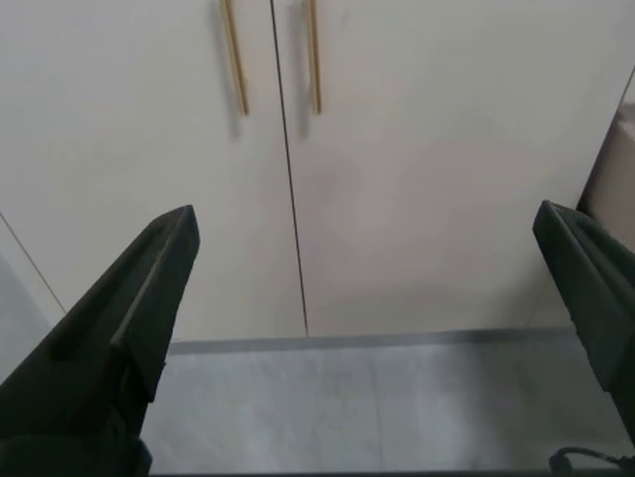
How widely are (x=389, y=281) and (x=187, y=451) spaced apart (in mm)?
441

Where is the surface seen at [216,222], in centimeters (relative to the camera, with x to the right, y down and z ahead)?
(-13.6, -2.2, 61.4)

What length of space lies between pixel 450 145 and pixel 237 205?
280 millimetres

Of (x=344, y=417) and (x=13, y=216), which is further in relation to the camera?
(x=344, y=417)

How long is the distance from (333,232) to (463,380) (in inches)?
16.42

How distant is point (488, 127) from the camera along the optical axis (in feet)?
1.723

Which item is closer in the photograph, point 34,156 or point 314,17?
point 314,17

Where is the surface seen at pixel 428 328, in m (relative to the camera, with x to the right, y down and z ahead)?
(0.192, 0.156, 0.779)

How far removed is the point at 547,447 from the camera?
2.402ft

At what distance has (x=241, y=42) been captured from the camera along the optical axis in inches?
18.09

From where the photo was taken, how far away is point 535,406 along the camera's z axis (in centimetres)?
78.3

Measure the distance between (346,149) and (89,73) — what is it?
288mm

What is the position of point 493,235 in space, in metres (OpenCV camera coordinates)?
(0.253, -0.005, 0.639)

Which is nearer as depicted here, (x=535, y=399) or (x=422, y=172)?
(x=422, y=172)

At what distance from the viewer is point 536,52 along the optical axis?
467 millimetres

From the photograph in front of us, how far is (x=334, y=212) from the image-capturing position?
0.607m

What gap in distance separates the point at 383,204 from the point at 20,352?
1.928 ft

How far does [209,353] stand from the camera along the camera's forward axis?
2.920ft

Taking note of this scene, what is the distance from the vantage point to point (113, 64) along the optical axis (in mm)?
474

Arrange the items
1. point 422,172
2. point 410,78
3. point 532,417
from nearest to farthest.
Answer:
point 410,78
point 422,172
point 532,417

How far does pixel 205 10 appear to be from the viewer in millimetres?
439

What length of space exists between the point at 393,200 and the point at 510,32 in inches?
9.26

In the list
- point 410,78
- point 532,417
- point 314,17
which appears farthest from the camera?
point 532,417
